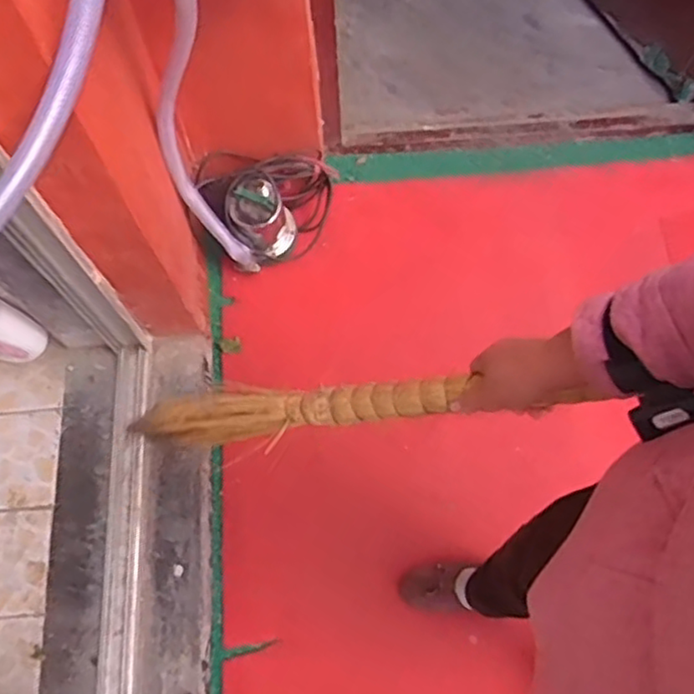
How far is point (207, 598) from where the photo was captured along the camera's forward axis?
4.415ft

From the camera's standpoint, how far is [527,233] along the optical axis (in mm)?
1759

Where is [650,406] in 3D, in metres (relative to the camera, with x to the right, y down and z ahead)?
(0.242, 0.048, 0.536)

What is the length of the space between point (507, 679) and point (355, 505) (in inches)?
17.73

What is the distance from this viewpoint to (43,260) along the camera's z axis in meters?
1.117

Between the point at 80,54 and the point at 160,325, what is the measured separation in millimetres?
762

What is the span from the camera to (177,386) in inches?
58.84

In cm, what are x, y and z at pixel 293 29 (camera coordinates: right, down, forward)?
(-10.0, -59.0, 125.1)

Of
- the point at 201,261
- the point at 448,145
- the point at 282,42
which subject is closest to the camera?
the point at 282,42

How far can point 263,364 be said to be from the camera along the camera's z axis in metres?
1.636

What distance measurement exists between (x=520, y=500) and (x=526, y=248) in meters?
0.686

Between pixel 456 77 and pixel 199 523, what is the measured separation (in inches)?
57.34

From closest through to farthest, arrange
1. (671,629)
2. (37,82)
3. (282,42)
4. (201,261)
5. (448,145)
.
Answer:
(671,629) → (37,82) → (282,42) → (201,261) → (448,145)

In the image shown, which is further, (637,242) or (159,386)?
(637,242)

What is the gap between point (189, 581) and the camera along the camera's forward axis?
134.6cm

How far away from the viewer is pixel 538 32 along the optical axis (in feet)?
6.880

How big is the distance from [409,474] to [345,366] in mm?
335

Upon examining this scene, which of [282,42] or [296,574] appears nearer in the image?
[282,42]

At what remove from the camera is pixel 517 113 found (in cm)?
191.7

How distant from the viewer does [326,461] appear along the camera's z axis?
148.0 centimetres

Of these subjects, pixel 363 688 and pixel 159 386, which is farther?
pixel 159 386

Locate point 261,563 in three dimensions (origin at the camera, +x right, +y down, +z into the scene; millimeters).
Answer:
(-181, 459, 1423)

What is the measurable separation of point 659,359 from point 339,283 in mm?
1248
